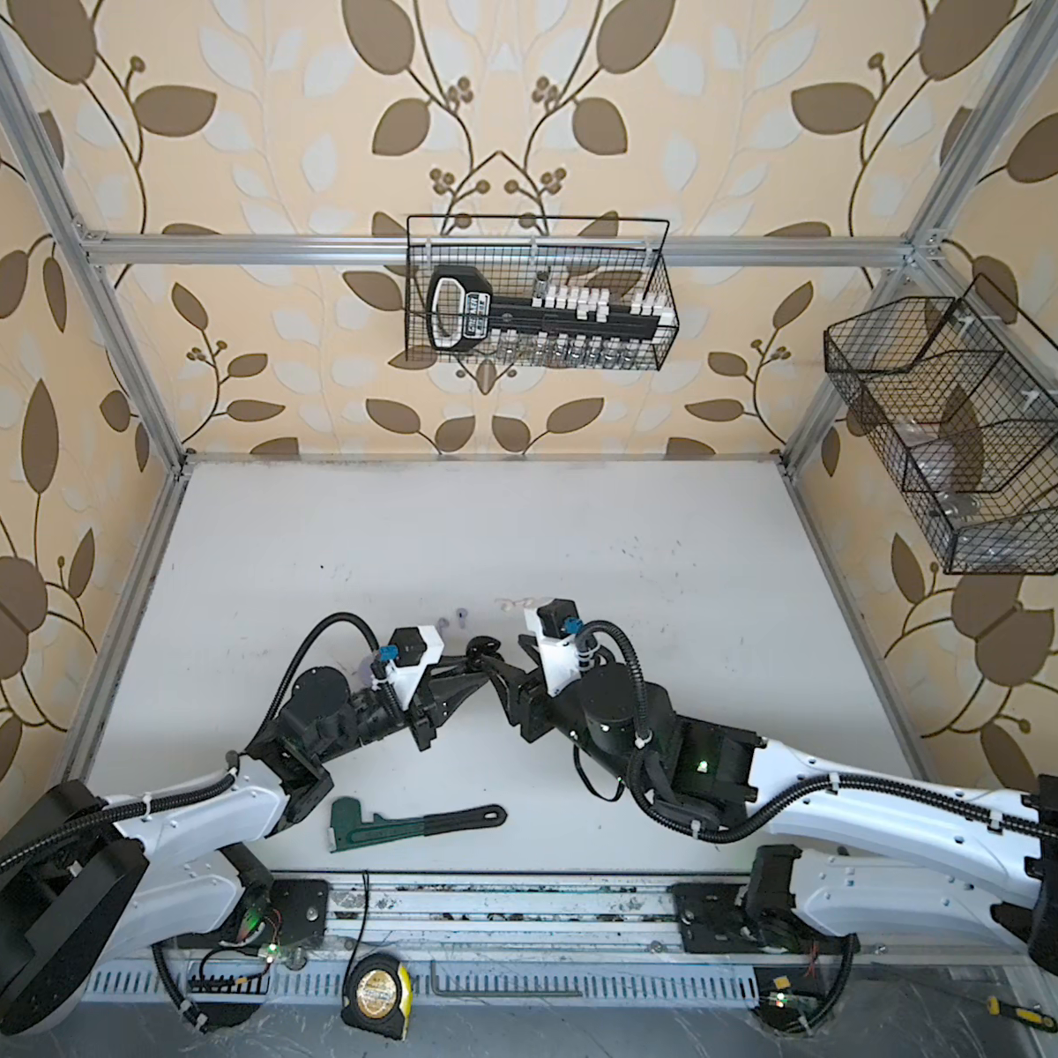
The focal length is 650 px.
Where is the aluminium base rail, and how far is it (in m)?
(505, 942), 0.743 m
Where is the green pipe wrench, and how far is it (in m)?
(346, 830), 0.801 m
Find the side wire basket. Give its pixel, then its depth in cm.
(964, 420), 81.6 cm
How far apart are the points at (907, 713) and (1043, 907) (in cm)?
61.8
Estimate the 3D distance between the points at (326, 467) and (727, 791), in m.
0.888
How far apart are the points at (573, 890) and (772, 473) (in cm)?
82.5
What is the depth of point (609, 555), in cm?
108.8
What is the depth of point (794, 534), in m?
1.115
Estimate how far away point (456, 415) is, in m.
1.184
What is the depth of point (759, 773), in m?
0.529
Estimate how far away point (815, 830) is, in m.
0.497
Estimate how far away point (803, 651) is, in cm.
98.1
